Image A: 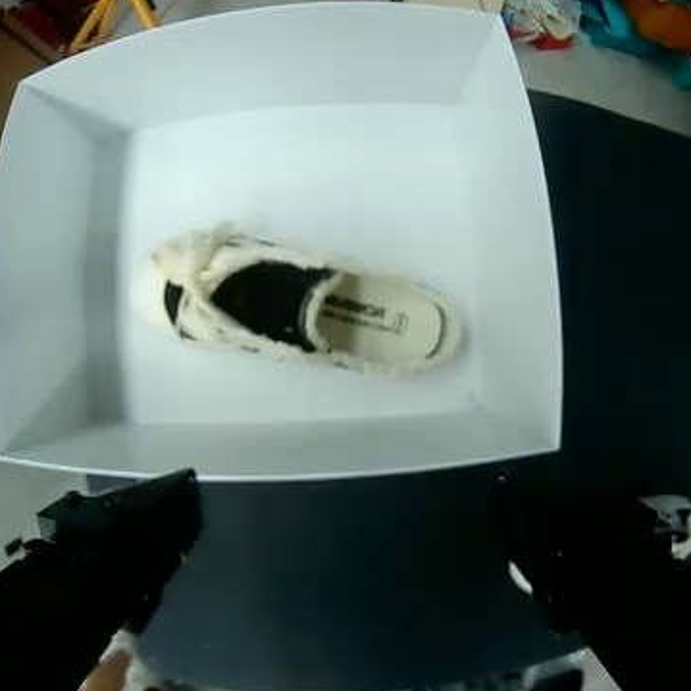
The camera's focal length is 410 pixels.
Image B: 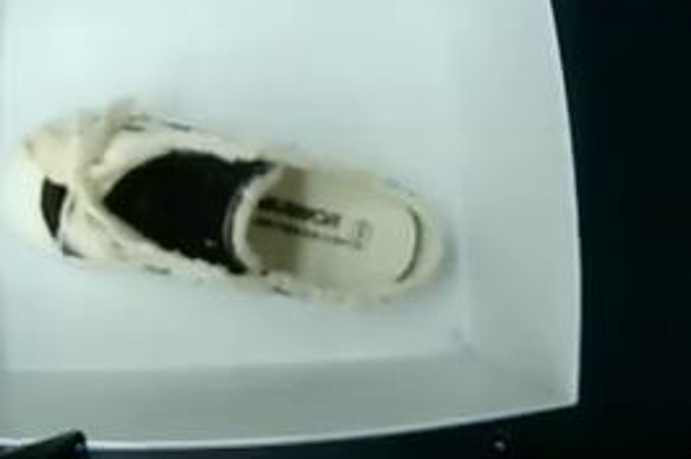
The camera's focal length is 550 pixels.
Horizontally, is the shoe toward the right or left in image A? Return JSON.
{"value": "left"}
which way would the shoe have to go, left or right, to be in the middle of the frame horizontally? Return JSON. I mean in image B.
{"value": "right"}
